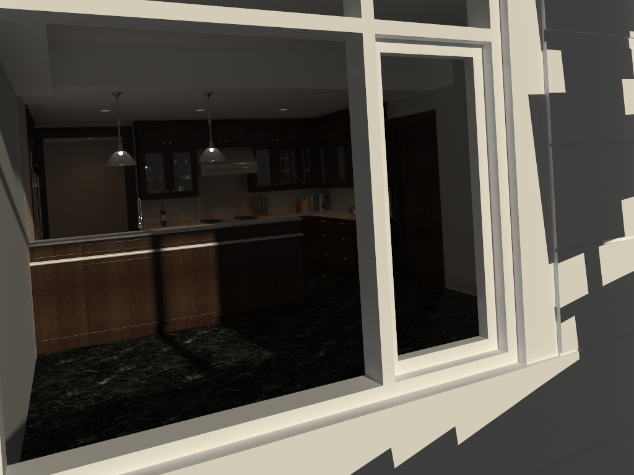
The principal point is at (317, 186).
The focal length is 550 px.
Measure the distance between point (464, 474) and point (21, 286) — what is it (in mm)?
3449

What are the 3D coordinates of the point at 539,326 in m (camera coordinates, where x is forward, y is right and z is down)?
(2.75, 1.12, 0.71)

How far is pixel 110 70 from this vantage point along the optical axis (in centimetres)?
547

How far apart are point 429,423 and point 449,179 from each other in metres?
4.81

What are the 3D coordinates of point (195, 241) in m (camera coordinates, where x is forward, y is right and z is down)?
(5.90, -1.31, 0.60)

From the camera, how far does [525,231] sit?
8.88 ft

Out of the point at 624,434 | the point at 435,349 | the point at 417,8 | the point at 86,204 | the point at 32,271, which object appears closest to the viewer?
the point at 435,349

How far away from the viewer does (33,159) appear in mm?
7318

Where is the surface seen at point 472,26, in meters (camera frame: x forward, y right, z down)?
(2.79, 0.79, -0.82)

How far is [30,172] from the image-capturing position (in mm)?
6269

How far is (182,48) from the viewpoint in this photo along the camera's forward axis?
5759 mm

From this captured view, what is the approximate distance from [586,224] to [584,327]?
541 mm

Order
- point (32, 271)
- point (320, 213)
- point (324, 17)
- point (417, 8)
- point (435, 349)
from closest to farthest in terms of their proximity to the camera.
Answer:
1. point (324, 17)
2. point (435, 349)
3. point (417, 8)
4. point (32, 271)
5. point (320, 213)

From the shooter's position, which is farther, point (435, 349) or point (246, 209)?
point (246, 209)

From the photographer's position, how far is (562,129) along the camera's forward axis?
9.18 ft

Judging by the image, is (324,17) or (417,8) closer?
(324,17)

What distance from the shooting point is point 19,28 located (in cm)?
301

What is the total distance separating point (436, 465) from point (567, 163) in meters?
1.60

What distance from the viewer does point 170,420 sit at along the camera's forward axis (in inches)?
144

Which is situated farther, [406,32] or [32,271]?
[32,271]

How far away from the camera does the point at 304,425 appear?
220 cm

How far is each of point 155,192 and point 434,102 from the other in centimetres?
451

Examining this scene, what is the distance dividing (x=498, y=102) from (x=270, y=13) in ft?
4.06
